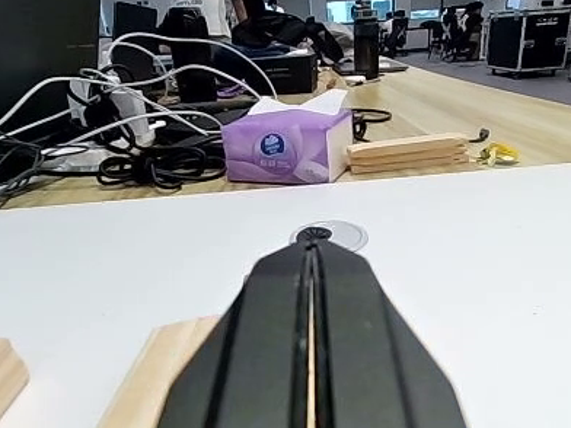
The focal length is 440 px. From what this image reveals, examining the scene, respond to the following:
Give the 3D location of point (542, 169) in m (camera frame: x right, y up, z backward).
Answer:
(0.251, 0.043, -0.419)

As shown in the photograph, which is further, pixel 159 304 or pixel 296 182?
pixel 296 182

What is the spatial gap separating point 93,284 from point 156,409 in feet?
0.50

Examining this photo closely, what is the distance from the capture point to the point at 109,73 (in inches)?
26.61

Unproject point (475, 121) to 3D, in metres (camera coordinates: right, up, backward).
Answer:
(0.300, 0.146, -0.684)

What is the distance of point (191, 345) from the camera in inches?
7.48

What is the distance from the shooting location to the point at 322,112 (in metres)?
0.47

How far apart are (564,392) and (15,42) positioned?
0.70 m

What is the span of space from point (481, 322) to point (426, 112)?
2.134 feet

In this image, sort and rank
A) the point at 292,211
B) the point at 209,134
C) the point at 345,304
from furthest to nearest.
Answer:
the point at 209,134
the point at 292,211
the point at 345,304

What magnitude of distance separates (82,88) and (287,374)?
1.999 feet

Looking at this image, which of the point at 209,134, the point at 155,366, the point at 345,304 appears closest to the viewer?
the point at 345,304

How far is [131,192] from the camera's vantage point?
1.592 feet

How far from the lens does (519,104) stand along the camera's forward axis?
78.9 centimetres

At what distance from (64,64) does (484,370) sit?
75.4 cm

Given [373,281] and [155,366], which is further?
[155,366]

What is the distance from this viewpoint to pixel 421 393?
0.06m

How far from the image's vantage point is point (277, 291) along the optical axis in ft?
0.25

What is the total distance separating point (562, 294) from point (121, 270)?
0.27m

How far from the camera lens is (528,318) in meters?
0.22

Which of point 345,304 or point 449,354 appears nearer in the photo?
point 345,304

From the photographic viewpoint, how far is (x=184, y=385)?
62 millimetres

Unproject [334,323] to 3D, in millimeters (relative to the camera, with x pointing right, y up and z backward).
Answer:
(8, -17, -68)
